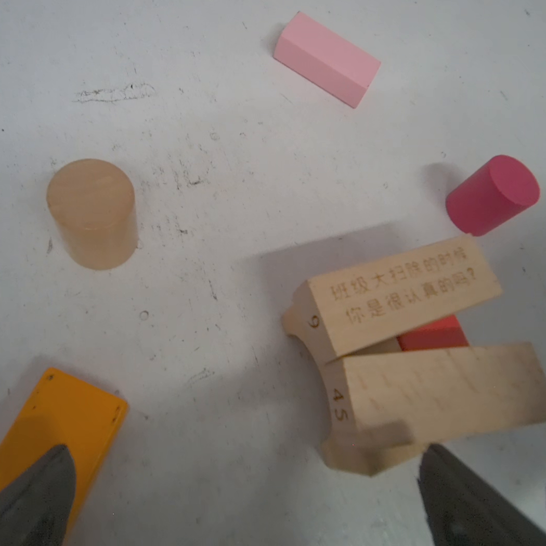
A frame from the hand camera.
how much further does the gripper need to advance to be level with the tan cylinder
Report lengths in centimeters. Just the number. 5.9
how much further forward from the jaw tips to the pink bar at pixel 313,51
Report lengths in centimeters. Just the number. 18.2
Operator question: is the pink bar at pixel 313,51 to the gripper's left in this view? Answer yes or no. no
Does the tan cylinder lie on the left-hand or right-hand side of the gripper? left
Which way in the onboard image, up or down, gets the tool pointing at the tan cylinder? up
